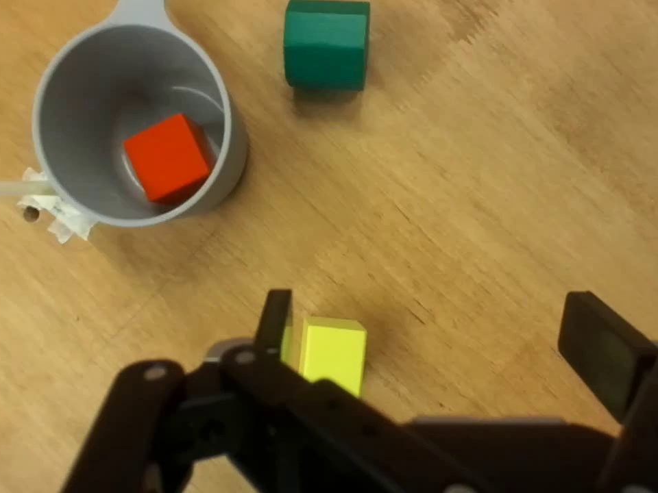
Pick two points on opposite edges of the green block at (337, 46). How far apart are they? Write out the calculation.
Actual size ≈ 3.8 cm
Opposite edges: (283, 44), (367, 48)
Size in the image = sqrt((367 - 283)^2 + (48 - 44)^2) = 84 px
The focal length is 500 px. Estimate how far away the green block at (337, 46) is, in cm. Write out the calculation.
Depth = focal length * actual size / size in the image = 500 * 3.8 / 84 = 22.6 cm
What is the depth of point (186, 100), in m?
0.265
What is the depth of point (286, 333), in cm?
13.3
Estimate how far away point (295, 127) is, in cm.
26.5
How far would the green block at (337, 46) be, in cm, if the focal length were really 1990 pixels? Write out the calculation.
Depth = focal length * actual size / size in the image = 1990 * 3.8 / 84 = 90.0 cm
